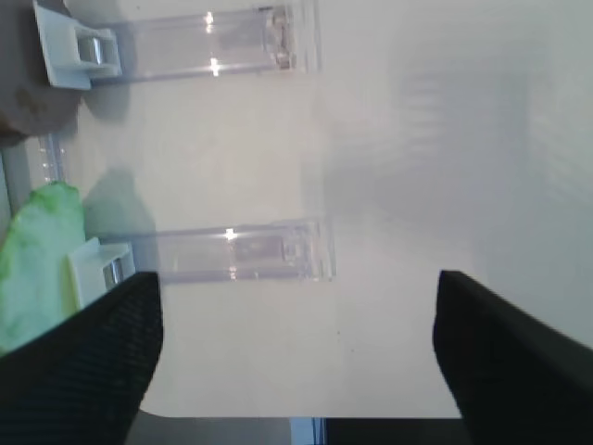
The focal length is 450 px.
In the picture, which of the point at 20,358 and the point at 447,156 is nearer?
the point at 20,358

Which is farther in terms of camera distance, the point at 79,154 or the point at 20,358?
the point at 79,154

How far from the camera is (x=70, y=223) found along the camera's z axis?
0.819 ft

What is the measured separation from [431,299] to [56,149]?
25.2 centimetres

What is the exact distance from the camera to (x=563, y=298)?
0.910 feet

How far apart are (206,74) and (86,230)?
126mm

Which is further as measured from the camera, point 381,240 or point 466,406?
point 381,240

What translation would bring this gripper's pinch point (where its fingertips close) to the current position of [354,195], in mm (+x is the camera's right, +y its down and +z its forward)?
(34, -33, 153)

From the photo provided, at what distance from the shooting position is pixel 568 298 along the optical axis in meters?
0.277

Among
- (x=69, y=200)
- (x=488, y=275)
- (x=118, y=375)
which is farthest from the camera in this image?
(x=488, y=275)

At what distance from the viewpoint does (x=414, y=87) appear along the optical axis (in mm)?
261

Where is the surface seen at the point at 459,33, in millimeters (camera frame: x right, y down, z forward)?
(89, -97, 254)

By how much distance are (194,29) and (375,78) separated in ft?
0.358

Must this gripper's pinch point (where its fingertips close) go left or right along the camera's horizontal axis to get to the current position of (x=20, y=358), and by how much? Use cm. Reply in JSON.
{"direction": "left", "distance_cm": 4.6}

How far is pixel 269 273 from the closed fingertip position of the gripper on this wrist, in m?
0.168

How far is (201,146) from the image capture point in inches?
10.92

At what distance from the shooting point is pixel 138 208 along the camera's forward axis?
288mm

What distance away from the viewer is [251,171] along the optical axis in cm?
27.8

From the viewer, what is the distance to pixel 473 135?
0.264m

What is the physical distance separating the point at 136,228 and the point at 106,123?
2.65 inches

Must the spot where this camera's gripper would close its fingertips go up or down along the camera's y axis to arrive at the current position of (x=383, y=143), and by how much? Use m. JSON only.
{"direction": "up", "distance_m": 0.064}

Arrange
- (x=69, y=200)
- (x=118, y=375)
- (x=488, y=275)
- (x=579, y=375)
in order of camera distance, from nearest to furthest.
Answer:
(x=579, y=375)
(x=118, y=375)
(x=69, y=200)
(x=488, y=275)

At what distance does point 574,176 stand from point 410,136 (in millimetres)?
97

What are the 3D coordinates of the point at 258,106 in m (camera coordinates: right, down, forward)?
(-0.025, -0.061, 0.270)

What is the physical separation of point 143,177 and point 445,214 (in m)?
0.187

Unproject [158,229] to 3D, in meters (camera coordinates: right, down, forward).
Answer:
(-0.090, 0.013, 0.289)

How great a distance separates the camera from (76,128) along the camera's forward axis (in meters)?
0.282
